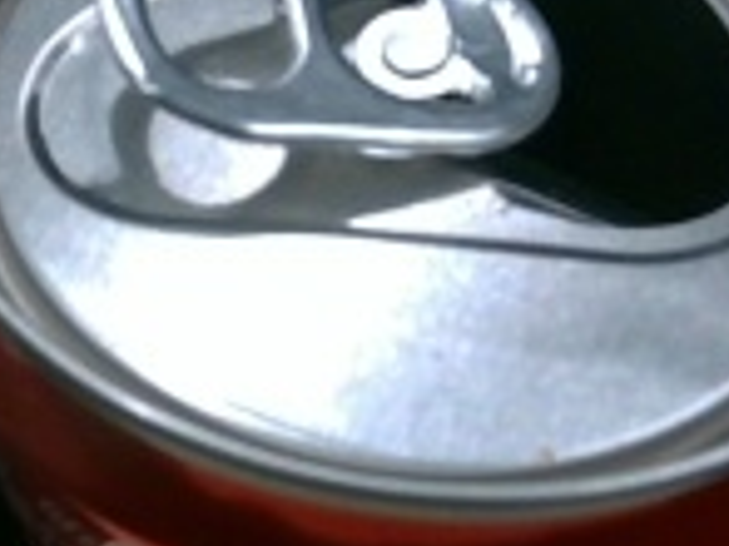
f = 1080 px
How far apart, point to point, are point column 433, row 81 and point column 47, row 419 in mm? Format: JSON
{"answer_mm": 32}
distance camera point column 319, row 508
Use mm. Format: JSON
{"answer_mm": 58}
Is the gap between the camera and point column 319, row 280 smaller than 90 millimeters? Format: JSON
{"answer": true}
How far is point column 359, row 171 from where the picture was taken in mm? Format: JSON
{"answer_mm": 68}
